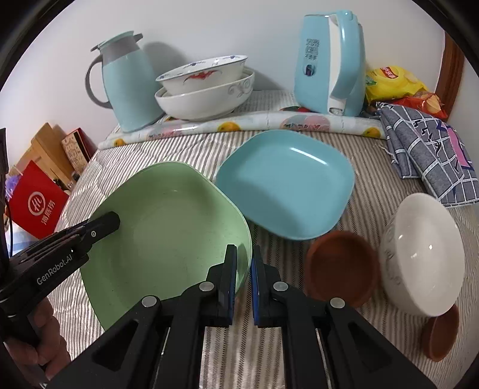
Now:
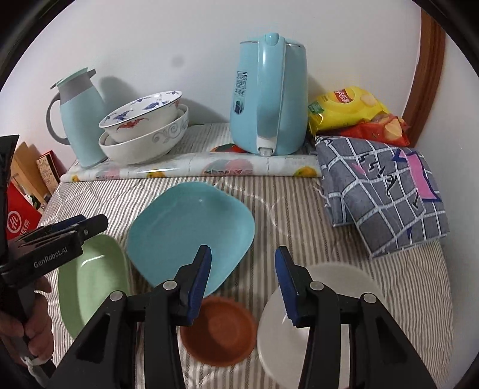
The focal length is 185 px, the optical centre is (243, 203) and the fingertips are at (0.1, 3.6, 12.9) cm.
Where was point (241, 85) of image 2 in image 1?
[312, 51]
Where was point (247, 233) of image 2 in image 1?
[345, 179]
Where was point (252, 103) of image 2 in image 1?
[323, 68]
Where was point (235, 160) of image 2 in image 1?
[312, 116]
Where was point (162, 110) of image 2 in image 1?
[233, 66]
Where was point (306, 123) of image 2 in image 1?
[364, 92]
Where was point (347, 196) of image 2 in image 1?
[413, 150]
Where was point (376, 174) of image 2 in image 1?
[427, 138]
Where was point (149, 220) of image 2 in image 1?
[237, 165]
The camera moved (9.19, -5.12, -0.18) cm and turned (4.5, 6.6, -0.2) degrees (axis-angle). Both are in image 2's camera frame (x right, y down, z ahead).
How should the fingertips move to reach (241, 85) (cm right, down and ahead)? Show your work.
Match in image 1: (312, 51)
Lens distortion: too large to triangulate
Estimated depth ≈ 24.4 cm
Right of the camera ≈ -0.3 cm
Down from the camera ≈ -18.3 cm
From the fingertips = (right, down, depth) - fingertips = (-0.3, -18.3, 24.4) - (0.1, 3.6, 12.9) = (-0.4, -21.9, 11.5) cm
Would closing now pinch that exact spot? no
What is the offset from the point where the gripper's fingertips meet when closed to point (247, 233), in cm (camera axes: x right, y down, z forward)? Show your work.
Match in image 1: (345, 179)
Lens distortion: too large to triangulate
Estimated depth ≈ 20.6 cm
Right of the camera = (x - centre x) × depth / focal length = (247 - 243) × 20.6 / 185 = 0.4 cm
Down from the camera = (y - centre y) × depth / focal length = (233 - 203) × 20.6 / 185 = 3.3 cm
From the fingertips = (right, down, depth) - fingertips = (0.4, 3.3, 20.6) - (0.1, 3.6, 12.9) = (0.3, -0.3, 7.7) cm
Would closing now pinch that exact spot? no
